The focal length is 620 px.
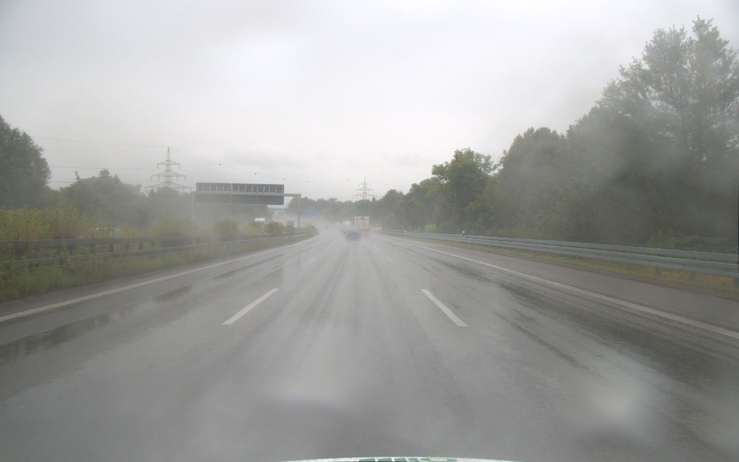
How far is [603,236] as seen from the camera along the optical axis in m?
36.2

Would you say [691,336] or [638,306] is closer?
[691,336]

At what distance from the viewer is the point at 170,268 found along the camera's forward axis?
22865 millimetres

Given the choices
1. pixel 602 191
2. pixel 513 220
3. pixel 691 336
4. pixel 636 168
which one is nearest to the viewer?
pixel 691 336

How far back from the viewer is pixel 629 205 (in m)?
38.4

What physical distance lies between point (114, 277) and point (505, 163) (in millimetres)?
66862

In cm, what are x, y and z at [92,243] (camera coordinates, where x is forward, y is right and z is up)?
(1727, -786, -43)

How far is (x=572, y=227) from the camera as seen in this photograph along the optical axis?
3791 centimetres

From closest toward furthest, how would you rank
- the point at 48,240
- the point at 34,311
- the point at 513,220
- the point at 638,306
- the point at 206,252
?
the point at 34,311 < the point at 638,306 < the point at 48,240 < the point at 206,252 < the point at 513,220

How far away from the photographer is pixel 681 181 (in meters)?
38.0

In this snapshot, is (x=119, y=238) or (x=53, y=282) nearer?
(x=53, y=282)

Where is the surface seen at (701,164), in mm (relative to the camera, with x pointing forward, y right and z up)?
(37563, 19673, 3598)

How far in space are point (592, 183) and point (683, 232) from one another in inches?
247

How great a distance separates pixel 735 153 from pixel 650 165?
4.15 meters

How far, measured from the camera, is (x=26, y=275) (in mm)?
12978

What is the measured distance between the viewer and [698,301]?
13505 millimetres

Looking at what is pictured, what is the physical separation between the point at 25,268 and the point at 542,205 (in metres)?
60.2

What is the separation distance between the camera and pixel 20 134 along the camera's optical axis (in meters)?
73.8

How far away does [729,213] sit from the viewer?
3375 centimetres

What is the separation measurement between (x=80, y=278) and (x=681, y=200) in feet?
111

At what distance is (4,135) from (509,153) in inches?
2329

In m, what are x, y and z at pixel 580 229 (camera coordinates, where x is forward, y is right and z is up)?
(37.47, 12.36, -0.12)

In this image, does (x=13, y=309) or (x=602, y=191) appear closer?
(x=13, y=309)
